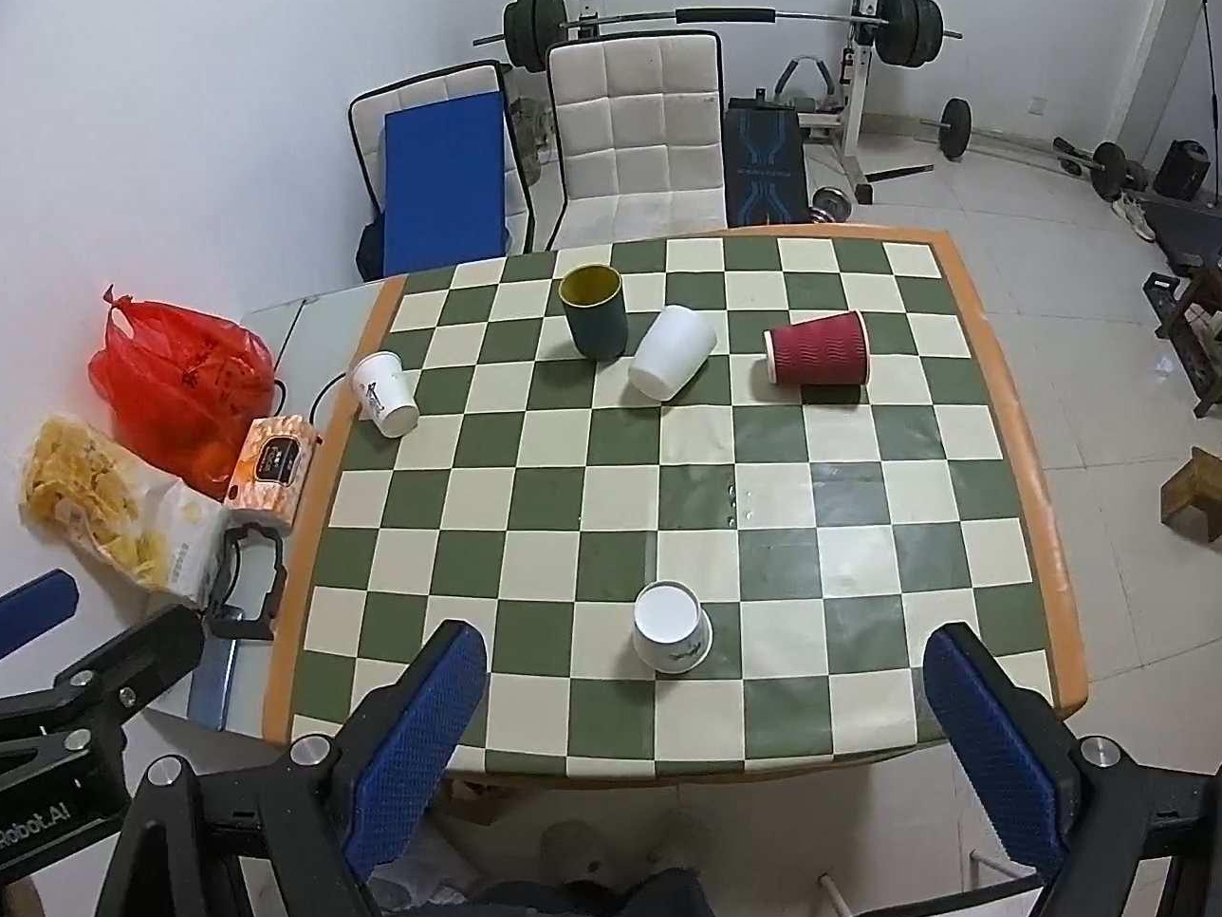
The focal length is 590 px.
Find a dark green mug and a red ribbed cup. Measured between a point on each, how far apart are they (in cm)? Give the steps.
Dark green mug: pixel (593, 290), depth ≈ 66.8 cm
Red ribbed cup: pixel (825, 349), depth ≈ 62.6 cm
Gap in the image plane ≈ 27.7 cm
Depth gap = 66.8 − 62.6 = 4.2 cm
Total distance = √(gap in the image plane² + depth gap²) = √(27.7² + 4.2²) = 28.0 cm
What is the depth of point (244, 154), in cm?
75.5
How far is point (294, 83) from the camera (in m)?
0.852
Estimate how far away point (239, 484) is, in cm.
58.1
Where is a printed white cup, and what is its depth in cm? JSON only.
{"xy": [672, 627], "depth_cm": 45.9}
